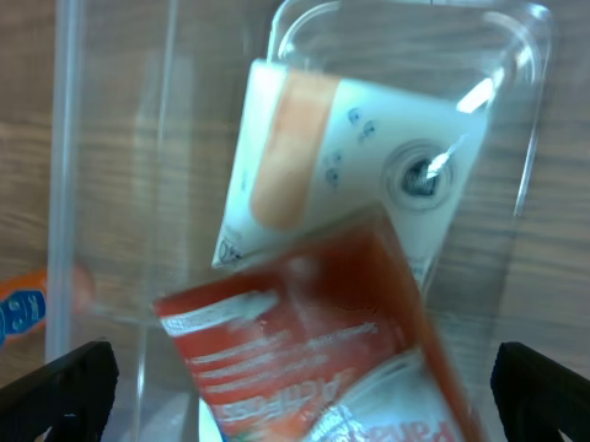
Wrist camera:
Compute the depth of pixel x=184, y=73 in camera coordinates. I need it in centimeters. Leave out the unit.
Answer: 18.5
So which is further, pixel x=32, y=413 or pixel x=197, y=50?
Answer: pixel x=197, y=50
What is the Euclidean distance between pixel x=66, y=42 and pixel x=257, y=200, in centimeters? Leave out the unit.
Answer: 14.4
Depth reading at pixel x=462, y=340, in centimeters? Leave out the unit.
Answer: 16.9
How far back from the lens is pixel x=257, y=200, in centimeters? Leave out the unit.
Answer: 13.7
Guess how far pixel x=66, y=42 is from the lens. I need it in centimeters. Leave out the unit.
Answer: 19.9
